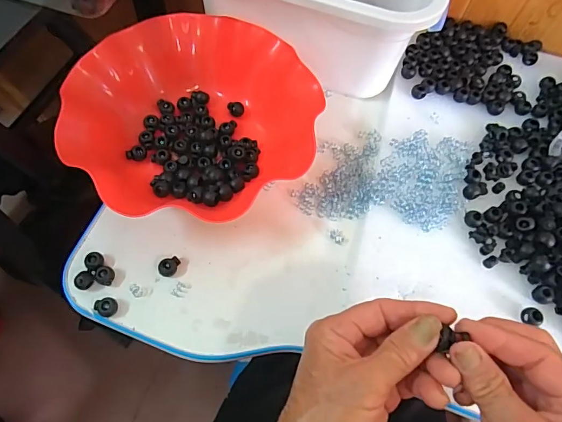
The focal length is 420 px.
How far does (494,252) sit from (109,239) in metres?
0.344

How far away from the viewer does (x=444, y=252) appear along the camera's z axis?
0.387m

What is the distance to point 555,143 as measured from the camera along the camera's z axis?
422 mm

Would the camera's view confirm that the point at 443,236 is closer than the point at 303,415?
No

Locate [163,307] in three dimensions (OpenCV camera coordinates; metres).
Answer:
(-0.099, 0.081, 0.351)

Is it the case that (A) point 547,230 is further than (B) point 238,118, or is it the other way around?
(B) point 238,118

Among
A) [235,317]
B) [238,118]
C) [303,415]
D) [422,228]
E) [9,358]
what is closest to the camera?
[303,415]

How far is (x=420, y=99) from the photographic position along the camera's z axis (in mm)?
464

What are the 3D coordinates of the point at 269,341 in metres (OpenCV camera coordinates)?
(-0.010, 0.106, 0.346)

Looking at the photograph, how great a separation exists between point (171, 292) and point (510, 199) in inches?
12.81

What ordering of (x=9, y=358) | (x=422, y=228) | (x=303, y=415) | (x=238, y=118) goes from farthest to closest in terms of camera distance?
(x=9, y=358) > (x=238, y=118) > (x=422, y=228) > (x=303, y=415)

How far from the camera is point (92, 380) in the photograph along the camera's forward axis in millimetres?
878

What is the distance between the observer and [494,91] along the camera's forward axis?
18.59 inches

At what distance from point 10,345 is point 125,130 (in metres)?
0.765

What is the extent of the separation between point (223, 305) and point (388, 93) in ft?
0.961

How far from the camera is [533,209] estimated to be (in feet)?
1.295

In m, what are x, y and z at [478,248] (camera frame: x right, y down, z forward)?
(0.177, 0.033, 0.391)

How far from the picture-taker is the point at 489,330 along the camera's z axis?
26.4cm

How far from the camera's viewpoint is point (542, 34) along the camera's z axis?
526 millimetres

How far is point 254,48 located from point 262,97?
0.048m

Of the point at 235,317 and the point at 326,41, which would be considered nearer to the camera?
the point at 235,317

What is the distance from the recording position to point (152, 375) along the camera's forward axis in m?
0.918

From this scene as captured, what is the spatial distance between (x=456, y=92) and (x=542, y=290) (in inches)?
8.68
